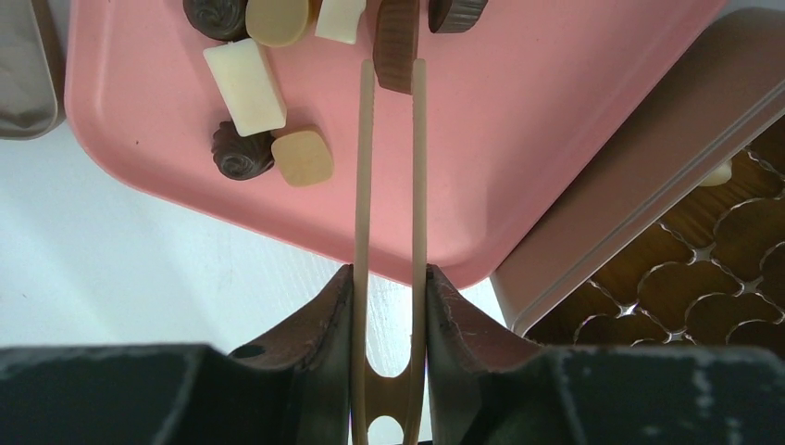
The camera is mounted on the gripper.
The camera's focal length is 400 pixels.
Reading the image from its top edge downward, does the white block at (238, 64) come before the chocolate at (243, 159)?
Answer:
Yes
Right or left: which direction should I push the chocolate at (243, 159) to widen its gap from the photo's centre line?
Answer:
Left
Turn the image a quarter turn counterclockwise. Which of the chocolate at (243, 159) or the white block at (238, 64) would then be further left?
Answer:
The white block
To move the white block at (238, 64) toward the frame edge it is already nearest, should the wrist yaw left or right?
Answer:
Right
